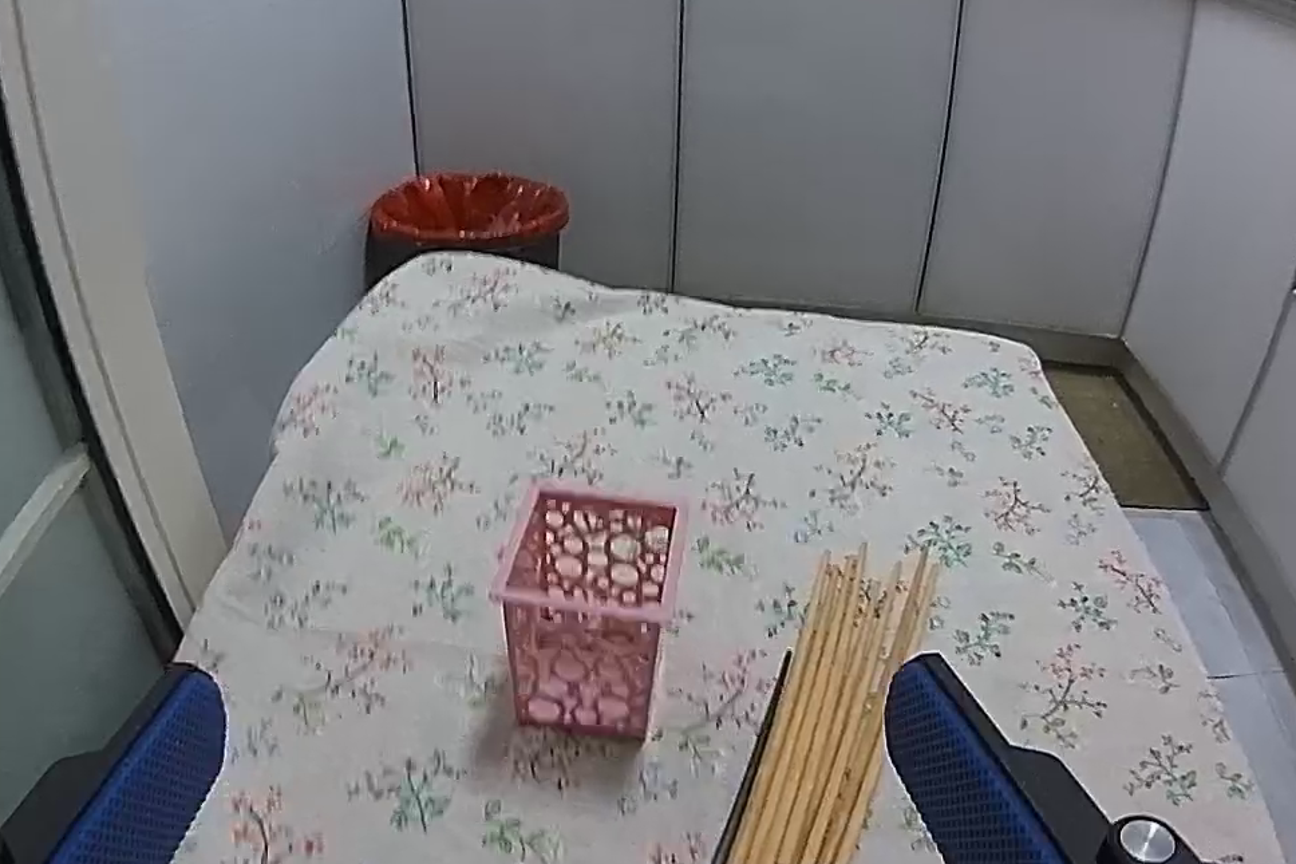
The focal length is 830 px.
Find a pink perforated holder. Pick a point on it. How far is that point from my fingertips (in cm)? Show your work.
Where the fingertips would meet: at (555, 657), depth ≈ 13.1 cm
Pink perforated holder: at (591, 619), depth ≈ 34.0 cm
Ahead = object depth - fingertip depth = 34.0 - 13.1 = 20.9 cm
Right of the fingertips ≈ 1.5 cm
Down from the fingertips ≈ 3.9 cm
Distance = sqrt(ahead^2 + right^2 + down^2) = sqrt(20.9^2 + 1.5^2 + 3.9^2) = 21.3 cm
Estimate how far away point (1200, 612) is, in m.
0.792
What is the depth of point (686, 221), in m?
1.192
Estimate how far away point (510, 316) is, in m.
0.687
